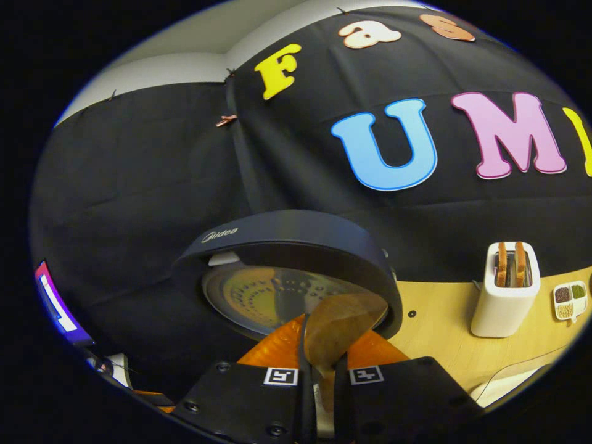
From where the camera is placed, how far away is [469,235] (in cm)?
41.9

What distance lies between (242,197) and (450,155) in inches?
30.81

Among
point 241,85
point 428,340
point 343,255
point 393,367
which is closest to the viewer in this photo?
point 393,367

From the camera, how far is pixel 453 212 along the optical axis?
43.6 centimetres

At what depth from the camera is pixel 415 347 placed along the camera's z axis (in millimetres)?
296

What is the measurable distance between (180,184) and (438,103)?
1.09 meters

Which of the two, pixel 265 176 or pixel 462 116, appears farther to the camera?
pixel 265 176

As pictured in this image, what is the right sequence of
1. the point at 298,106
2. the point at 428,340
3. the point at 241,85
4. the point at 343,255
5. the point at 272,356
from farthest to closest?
the point at 241,85 > the point at 298,106 > the point at 428,340 > the point at 343,255 > the point at 272,356

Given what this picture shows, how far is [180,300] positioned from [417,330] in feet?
3.11

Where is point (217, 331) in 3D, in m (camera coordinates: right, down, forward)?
(-0.428, 0.632, 0.823)

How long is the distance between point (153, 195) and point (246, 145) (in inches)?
20.46

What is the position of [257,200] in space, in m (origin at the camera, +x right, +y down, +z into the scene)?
(-0.161, -0.103, 0.809)

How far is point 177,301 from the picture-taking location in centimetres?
74.1

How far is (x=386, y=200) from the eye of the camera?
553mm

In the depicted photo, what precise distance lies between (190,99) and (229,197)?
731mm

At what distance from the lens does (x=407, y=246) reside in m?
0.55

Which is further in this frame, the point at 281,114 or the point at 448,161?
the point at 281,114

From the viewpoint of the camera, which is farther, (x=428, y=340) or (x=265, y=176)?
(x=265, y=176)

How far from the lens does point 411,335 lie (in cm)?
34.1

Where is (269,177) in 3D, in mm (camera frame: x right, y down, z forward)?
(-103, -194, 740)

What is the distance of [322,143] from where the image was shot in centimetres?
59.6

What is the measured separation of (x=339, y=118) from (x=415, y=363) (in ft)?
2.17

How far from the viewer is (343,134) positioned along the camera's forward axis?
1.796 ft
